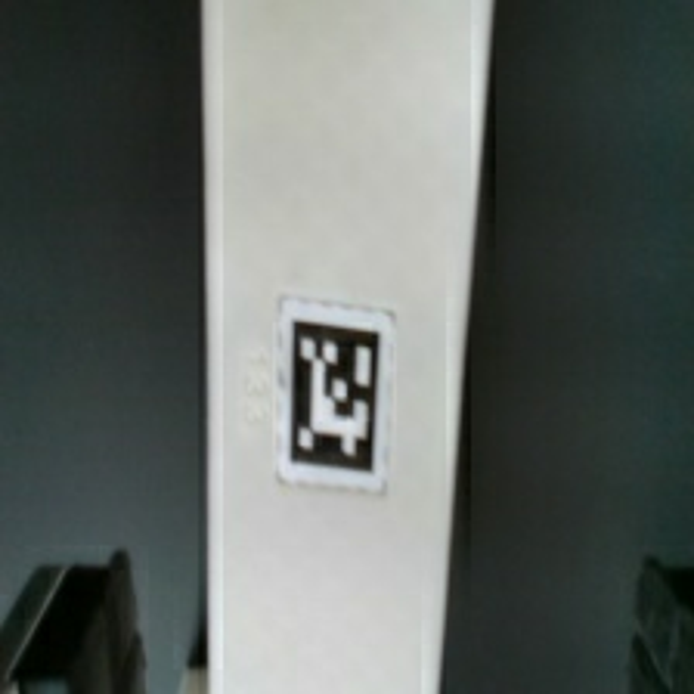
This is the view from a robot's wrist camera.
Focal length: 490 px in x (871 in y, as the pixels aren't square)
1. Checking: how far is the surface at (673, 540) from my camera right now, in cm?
About 15.8 centimetres.
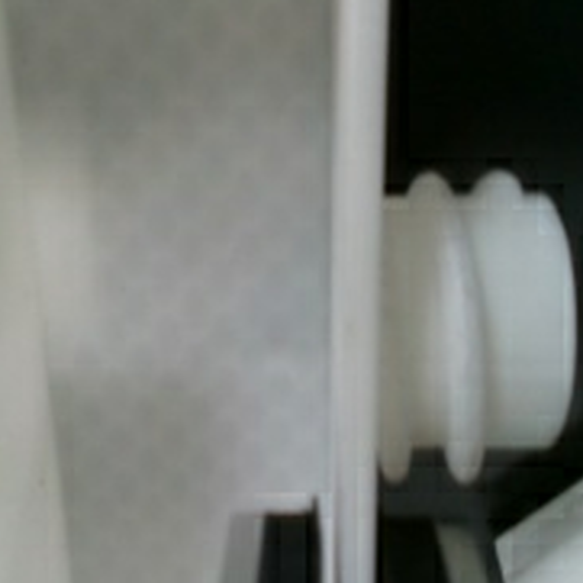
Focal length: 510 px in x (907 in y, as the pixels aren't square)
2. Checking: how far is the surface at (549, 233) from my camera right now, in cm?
About 6.4 centimetres.
